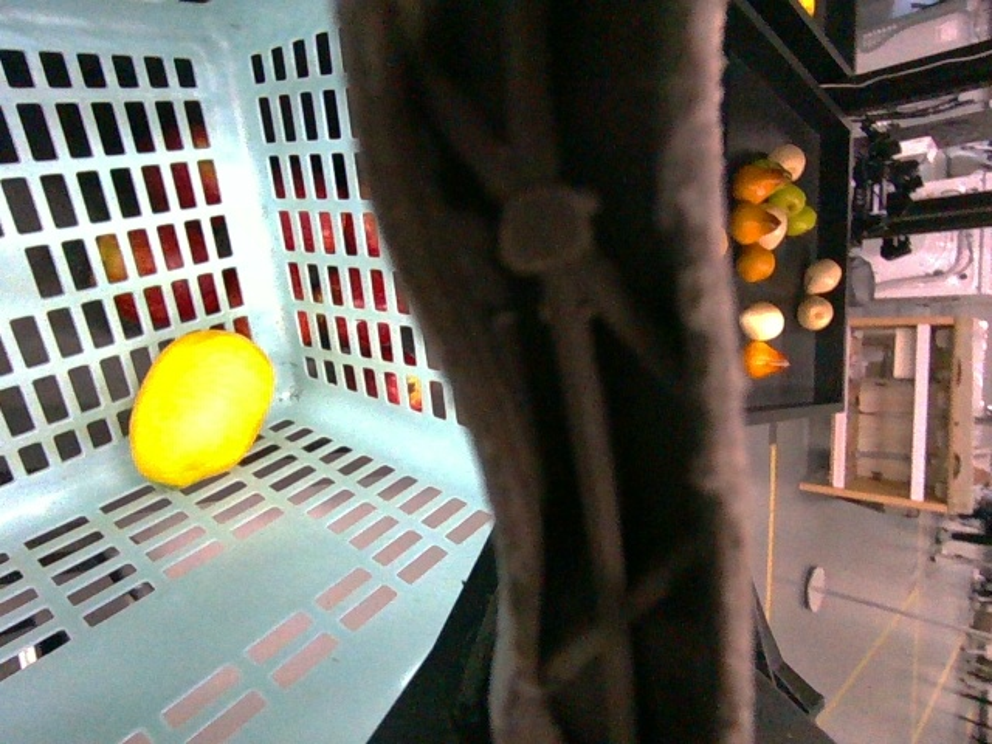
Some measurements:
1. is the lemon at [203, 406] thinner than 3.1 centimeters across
No.
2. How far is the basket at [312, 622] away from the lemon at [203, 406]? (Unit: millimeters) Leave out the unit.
118
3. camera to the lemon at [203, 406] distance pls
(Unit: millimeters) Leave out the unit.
287
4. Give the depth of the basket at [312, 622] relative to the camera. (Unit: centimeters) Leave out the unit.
22.8
